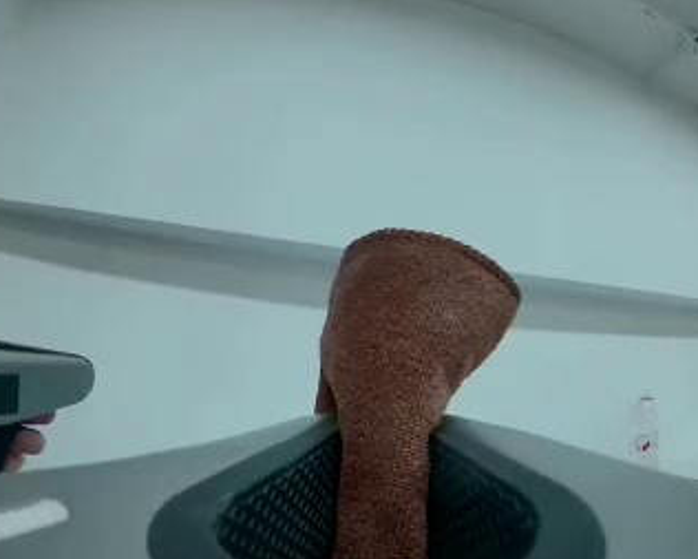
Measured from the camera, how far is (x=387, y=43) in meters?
1.241

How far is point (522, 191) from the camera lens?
1.076m

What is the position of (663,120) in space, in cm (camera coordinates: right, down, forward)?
(194.9, -98.0, 139.9)

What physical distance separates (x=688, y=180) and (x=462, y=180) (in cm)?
154.3

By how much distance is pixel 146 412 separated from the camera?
0.857 metres

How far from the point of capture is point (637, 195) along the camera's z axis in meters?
1.157

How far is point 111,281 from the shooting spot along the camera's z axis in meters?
0.946

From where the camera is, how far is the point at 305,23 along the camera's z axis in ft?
4.041

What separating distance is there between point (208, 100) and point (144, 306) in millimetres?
722

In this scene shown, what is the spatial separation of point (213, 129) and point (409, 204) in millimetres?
698

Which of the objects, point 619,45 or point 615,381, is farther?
point 619,45

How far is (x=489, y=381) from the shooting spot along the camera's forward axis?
0.987 meters

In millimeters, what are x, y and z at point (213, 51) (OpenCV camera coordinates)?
(-568, -890, 1134)

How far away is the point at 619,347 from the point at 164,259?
1.671 meters

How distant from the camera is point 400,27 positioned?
1.289 meters

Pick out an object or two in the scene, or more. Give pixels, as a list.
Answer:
- cloth [405, 341]
